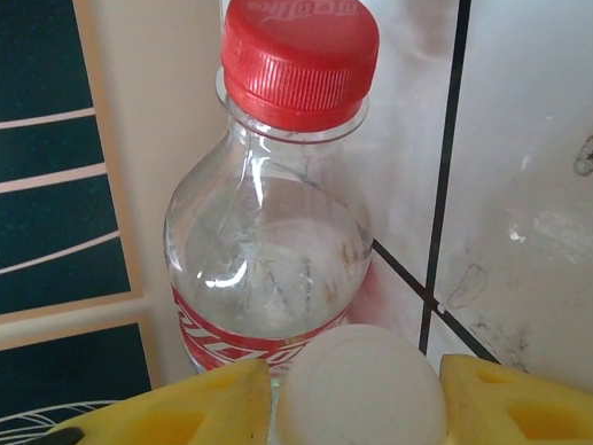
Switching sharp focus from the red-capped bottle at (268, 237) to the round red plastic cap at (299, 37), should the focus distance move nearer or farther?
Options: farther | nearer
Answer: nearer
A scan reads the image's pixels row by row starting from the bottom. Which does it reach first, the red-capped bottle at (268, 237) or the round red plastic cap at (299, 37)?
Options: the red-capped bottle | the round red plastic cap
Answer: the red-capped bottle
